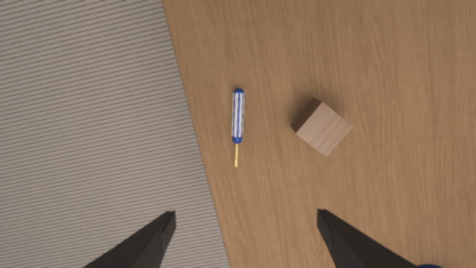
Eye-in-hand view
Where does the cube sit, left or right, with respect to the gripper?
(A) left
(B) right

(B) right

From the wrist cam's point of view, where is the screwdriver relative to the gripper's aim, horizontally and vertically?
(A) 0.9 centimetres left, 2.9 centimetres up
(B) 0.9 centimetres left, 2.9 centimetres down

(A) 0.9 centimetres left, 2.9 centimetres up

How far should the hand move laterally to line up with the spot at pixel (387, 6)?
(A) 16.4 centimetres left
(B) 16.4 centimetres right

(B) 16.4 centimetres right

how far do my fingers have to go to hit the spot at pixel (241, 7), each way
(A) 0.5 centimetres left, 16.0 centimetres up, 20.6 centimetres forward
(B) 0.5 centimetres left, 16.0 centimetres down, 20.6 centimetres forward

(A) 0.5 centimetres left, 16.0 centimetres up, 20.6 centimetres forward

